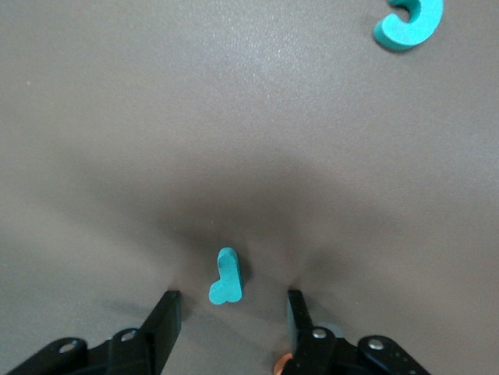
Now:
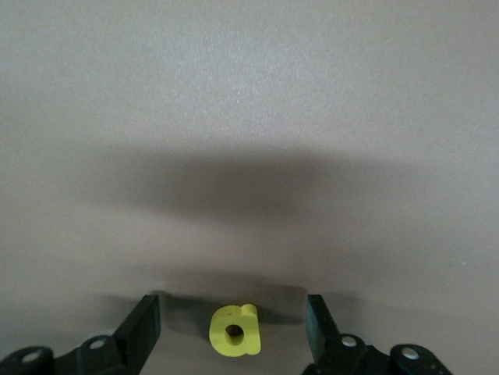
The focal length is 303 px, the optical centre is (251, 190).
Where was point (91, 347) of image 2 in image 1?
on the gripper
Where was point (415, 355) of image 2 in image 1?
on the gripper
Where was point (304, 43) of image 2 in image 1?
out of view
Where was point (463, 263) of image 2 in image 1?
out of view
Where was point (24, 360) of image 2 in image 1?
on the gripper
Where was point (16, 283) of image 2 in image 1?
out of view
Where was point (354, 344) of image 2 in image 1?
on the gripper
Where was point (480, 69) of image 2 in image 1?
out of view
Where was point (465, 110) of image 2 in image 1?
out of view
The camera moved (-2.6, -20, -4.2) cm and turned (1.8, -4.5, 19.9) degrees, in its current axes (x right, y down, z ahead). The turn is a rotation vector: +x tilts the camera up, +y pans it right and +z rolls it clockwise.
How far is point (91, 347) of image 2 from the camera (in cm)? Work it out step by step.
Match in image 1: it moves with the camera, so can't triangulate
Depth by eye ≈ 10.6 cm
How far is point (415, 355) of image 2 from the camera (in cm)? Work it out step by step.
Match in image 1: it moves with the camera, so can't triangulate
Depth by eye ≈ 9.8 cm
